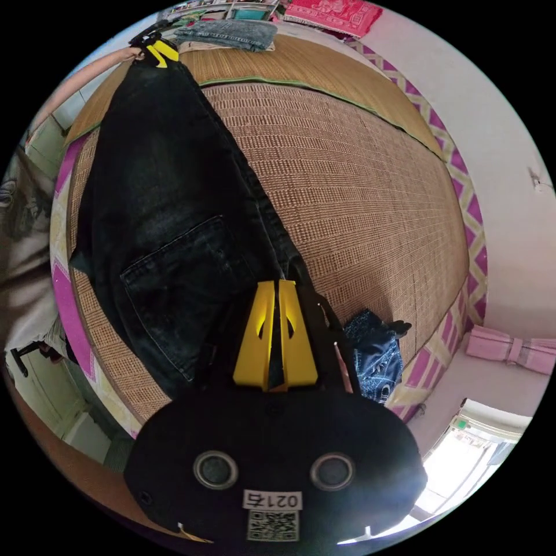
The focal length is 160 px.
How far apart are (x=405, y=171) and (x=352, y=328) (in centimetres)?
67.2

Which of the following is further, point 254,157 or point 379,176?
point 379,176

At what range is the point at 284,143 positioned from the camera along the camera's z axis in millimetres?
296

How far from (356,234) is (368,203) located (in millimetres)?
114

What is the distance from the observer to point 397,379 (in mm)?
385

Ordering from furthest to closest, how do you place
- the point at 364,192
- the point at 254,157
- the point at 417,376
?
1. the point at 417,376
2. the point at 364,192
3. the point at 254,157

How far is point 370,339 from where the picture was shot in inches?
12.06

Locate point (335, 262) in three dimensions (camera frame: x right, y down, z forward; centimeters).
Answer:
(11.7, -4.8, 34.5)

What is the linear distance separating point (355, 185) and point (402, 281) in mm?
325

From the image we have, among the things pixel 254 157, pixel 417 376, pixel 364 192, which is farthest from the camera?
pixel 417 376

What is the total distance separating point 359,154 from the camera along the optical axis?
0.374m

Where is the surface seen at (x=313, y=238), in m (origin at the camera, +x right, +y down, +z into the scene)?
(0.067, -0.093, 0.326)

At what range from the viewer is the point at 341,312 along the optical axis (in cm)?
35.8

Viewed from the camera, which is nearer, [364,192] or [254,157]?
[254,157]

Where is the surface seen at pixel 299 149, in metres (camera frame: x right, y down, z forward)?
(0.043, -0.315, 0.309)

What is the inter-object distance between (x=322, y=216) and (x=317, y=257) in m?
0.093

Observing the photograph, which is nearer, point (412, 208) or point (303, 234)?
point (303, 234)

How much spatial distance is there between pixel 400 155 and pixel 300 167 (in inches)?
22.25

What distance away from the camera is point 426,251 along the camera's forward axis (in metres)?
0.504

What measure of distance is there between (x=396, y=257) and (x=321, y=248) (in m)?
0.283

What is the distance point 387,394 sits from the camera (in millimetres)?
359

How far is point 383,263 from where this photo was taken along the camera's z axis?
1.332ft

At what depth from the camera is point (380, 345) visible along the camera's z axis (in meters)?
0.306
